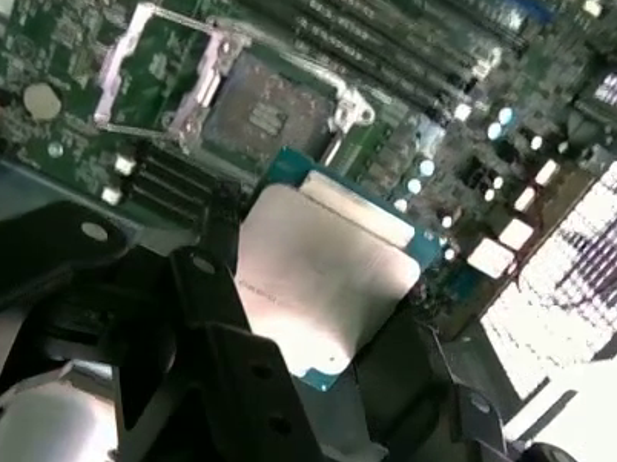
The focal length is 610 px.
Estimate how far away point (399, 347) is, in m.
0.141
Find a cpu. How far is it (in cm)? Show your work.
Pixel: (329, 275)
Opposite edges: (240, 232), (386, 319)
Size in the image = sqrt((386 - 240)^2 + (319 - 232)^2) = 170 px
Real size: about 4.2 cm
Distance from the camera = focal length * real size / size in the image = 610 * 4.2 / 170 = 15.1 cm
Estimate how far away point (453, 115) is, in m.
0.325
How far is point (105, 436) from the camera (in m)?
0.449
